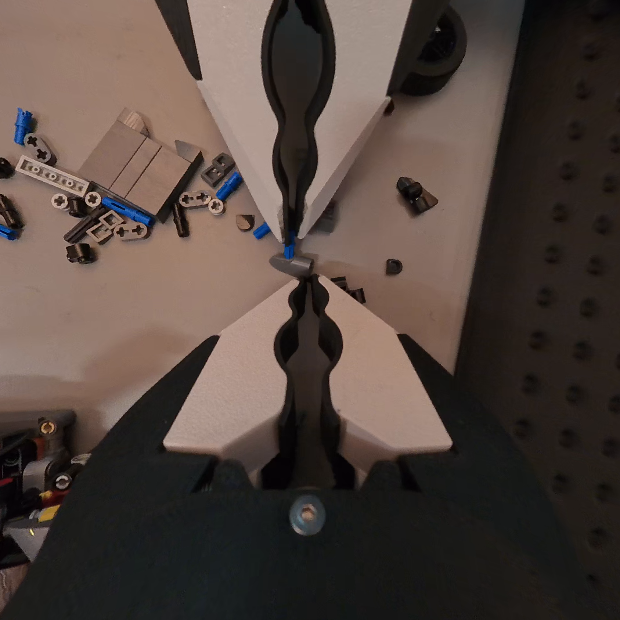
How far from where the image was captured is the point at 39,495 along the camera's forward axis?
113mm

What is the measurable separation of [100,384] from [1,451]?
4.0 cm

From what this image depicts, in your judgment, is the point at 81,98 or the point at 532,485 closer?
the point at 532,485

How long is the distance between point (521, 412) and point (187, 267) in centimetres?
17.8

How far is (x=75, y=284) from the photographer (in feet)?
0.473

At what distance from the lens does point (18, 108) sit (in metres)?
0.138

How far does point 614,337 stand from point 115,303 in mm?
248

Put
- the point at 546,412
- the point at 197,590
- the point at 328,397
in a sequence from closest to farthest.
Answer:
the point at 197,590, the point at 328,397, the point at 546,412

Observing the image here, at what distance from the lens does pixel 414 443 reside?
64 millimetres

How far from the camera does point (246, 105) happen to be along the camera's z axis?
0.093 meters

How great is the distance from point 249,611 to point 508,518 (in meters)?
0.045

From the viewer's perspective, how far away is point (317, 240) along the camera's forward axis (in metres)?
0.156

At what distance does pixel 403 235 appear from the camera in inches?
6.33

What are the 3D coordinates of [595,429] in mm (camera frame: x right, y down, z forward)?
(140, 58, 145)

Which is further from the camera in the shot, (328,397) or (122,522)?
(328,397)

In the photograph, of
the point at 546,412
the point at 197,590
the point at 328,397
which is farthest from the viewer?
the point at 546,412

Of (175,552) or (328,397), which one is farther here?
(328,397)

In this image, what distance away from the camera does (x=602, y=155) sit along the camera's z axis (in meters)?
0.150

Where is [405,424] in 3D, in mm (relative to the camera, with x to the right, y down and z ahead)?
(22, 26, 68)

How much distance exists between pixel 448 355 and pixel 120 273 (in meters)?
0.175

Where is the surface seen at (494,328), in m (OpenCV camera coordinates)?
(0.093, 0.009, 0.149)

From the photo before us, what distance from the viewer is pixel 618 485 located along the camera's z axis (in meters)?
0.145

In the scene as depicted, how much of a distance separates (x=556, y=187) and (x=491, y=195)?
0.028 metres
